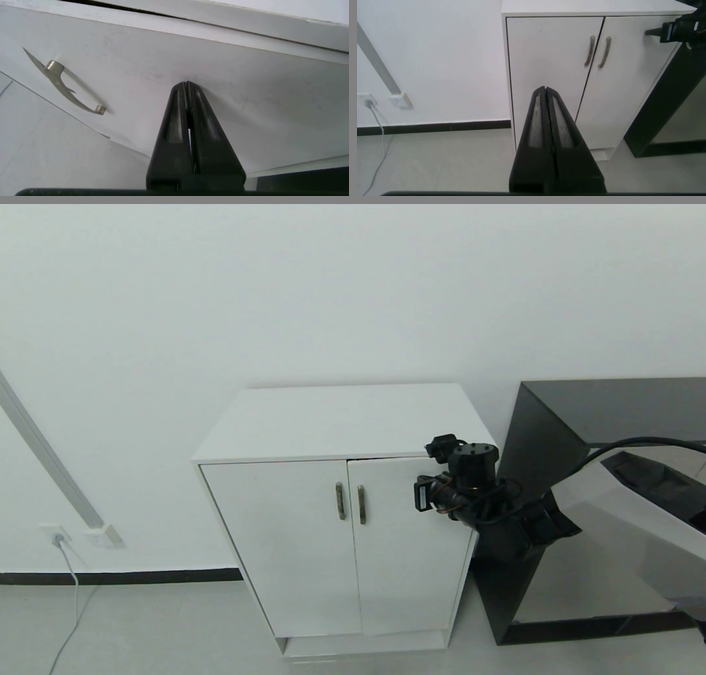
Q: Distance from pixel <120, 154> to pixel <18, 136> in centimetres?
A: 55.0 cm
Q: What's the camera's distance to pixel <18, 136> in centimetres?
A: 88.8 cm
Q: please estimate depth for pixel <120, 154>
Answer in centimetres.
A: 80.0 cm
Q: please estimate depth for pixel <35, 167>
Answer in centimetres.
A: 82.4 cm
